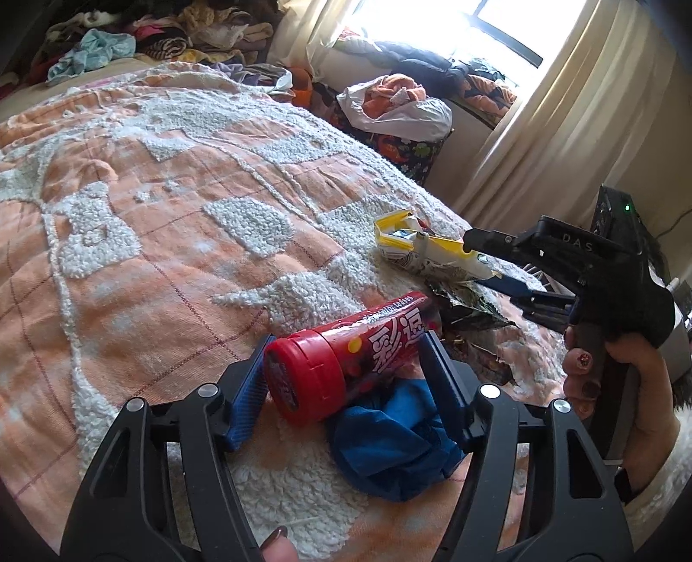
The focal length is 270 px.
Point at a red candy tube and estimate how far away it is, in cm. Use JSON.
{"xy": [346, 359], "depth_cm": 9.3}
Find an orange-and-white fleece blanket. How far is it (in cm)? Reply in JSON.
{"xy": [173, 208], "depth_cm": 13.5}
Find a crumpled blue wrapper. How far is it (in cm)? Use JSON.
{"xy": [389, 450], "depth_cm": 8.1}
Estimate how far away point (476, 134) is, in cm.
109.1
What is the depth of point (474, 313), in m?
0.161
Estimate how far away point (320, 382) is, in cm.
8.4
